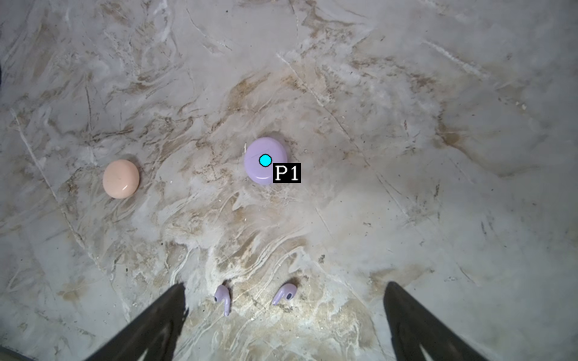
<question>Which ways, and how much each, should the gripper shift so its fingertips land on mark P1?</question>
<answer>0.018 m to the left, 0.005 m up, 0.143 m forward</answer>
